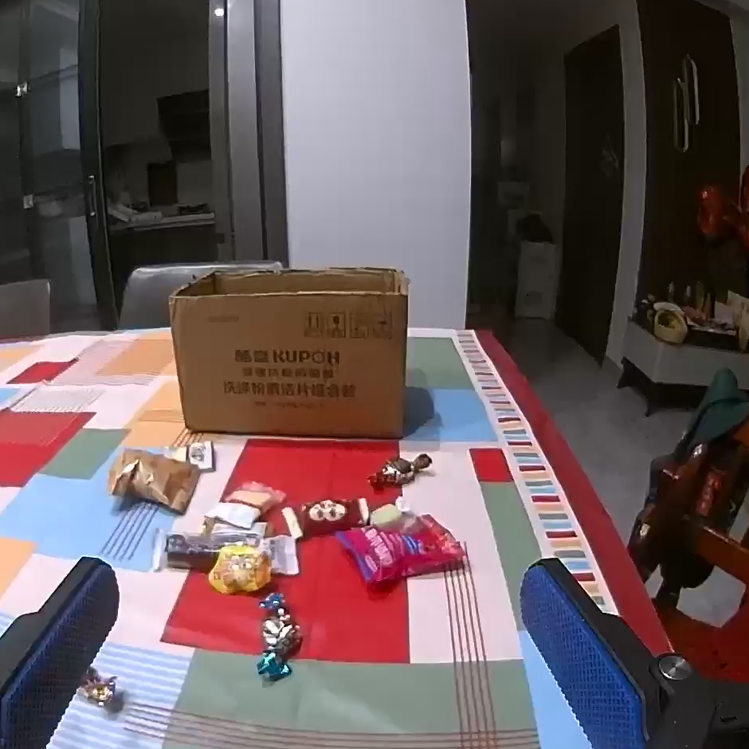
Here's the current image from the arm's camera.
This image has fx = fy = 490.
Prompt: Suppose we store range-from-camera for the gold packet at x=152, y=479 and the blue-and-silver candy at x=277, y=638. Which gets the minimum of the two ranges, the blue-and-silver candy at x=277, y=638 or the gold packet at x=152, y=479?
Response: the blue-and-silver candy

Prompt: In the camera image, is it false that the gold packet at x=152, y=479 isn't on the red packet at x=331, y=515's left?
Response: yes

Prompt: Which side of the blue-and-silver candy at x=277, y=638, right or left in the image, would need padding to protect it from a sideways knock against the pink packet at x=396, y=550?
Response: right

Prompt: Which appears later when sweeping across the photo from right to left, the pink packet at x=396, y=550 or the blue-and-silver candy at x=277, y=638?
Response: the blue-and-silver candy

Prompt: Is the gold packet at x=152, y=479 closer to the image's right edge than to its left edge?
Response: no

